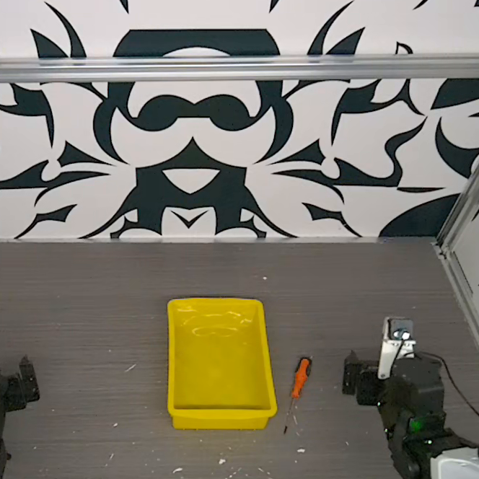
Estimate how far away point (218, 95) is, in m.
1.016
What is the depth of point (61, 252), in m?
1.257
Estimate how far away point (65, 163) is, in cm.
112.9
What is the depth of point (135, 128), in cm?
106.9
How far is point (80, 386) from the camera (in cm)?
100.8
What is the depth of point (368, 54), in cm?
95.0
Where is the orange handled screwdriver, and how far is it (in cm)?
(302, 370), 100.1 cm
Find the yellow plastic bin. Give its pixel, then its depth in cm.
(218, 361), 104.5 cm
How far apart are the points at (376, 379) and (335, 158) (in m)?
0.520
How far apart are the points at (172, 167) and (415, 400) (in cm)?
67.1
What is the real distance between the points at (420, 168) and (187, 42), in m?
0.562
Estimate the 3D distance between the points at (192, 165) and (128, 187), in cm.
14.7
